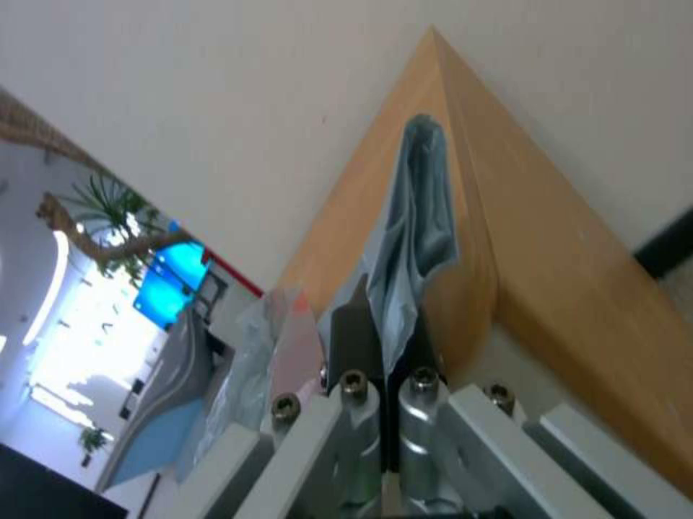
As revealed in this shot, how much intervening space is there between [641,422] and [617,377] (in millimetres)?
17

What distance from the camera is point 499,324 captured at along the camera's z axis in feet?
0.447

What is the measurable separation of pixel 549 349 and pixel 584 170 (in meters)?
0.423

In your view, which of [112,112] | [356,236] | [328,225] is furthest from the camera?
[112,112]

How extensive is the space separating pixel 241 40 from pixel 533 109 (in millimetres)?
376

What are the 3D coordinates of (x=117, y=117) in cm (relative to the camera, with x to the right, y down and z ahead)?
(-34.0, -16.1, 51.8)

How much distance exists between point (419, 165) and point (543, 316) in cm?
7.4

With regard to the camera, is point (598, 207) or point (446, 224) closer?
point (446, 224)

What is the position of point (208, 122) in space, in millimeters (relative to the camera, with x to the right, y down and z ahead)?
(-198, -150, 503)

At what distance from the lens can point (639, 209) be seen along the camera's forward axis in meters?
0.496

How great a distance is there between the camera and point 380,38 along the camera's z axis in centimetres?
42.6

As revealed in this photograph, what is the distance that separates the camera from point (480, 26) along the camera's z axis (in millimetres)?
410

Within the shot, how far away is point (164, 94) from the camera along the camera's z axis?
0.492 metres

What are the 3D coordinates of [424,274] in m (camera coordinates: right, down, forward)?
(0.026, 0.003, 0.117)

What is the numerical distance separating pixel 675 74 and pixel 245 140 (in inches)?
21.40

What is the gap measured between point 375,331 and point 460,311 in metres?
0.044

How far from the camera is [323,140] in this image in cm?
49.2

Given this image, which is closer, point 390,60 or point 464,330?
point 464,330

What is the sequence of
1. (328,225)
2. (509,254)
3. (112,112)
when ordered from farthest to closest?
(112,112), (328,225), (509,254)

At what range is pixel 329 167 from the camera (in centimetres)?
51.0

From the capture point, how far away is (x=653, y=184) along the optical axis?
0.479 metres

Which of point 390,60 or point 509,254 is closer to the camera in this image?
point 509,254

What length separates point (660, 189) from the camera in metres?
0.481
